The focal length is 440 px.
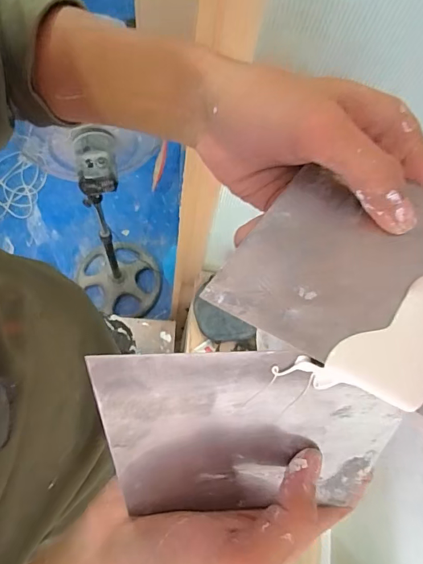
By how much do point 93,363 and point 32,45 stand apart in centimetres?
25.5

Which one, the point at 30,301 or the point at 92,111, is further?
the point at 30,301

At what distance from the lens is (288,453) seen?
8.16 inches

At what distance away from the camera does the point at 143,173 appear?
2473 millimetres

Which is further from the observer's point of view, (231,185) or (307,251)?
(231,185)

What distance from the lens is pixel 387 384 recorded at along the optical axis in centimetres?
17.6

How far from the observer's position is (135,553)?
185 millimetres

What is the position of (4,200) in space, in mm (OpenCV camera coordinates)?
(-1185, -464, 2333)

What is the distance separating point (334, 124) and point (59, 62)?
0.704 feet

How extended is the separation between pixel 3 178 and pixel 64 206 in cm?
36.3

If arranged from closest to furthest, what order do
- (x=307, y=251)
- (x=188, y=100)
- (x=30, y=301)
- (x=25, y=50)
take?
(x=307, y=251) < (x=188, y=100) < (x=25, y=50) < (x=30, y=301)

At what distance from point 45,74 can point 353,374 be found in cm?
28.2

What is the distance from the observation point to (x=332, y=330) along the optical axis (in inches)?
7.08

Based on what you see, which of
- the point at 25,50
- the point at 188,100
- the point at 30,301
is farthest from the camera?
the point at 30,301

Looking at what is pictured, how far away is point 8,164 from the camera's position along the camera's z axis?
7.646 ft

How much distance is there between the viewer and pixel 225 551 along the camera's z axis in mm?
179

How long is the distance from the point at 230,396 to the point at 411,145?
0.451 feet

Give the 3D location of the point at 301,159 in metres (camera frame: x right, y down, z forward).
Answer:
(0.036, -0.053, 0.195)

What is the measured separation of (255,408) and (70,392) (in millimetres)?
238

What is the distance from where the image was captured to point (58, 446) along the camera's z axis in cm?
35.7

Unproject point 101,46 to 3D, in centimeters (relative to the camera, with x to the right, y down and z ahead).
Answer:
(-7.5, -15.6, 28.5)

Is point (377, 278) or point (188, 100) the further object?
point (188, 100)

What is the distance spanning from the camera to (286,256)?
0.615 ft
